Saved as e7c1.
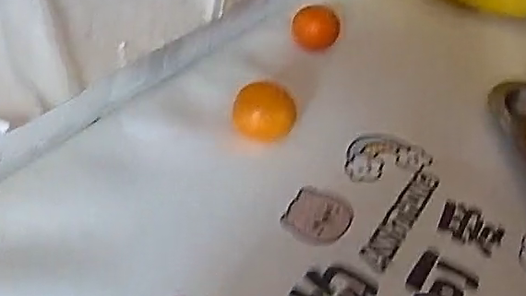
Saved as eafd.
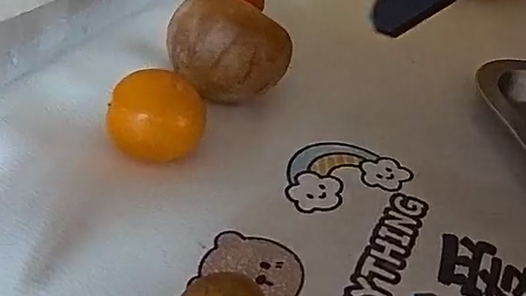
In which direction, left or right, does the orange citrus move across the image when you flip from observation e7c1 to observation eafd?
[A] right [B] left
B
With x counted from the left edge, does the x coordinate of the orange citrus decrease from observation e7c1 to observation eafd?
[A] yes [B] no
A
